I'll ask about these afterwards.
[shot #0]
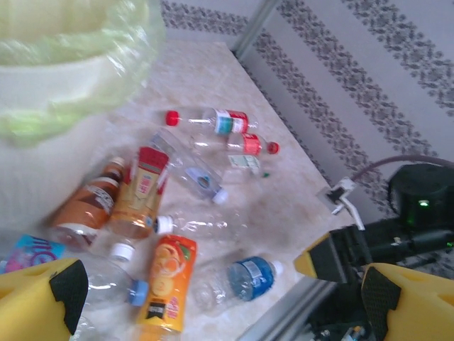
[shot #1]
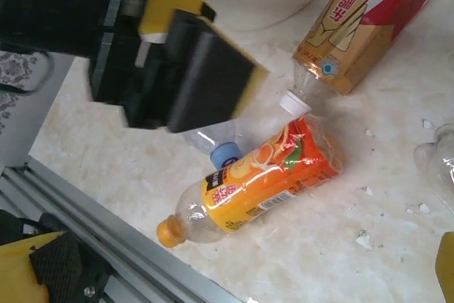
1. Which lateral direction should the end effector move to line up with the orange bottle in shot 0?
Left
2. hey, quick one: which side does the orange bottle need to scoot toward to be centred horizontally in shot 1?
Left
